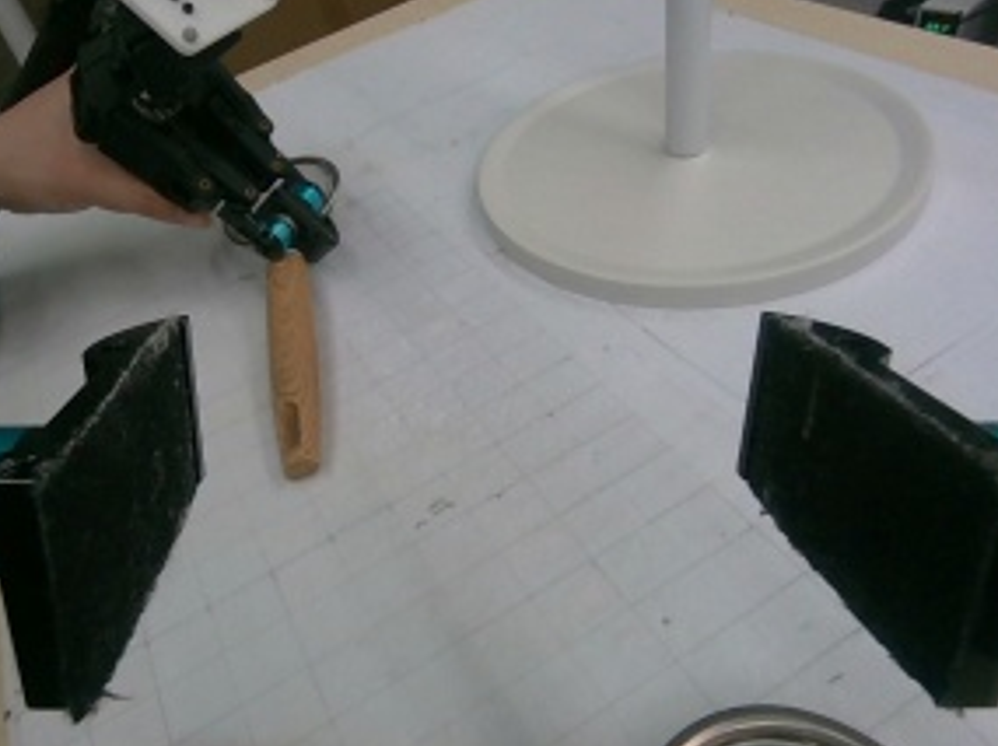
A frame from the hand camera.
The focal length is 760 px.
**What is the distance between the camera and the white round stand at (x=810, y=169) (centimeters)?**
34.0 centimeters

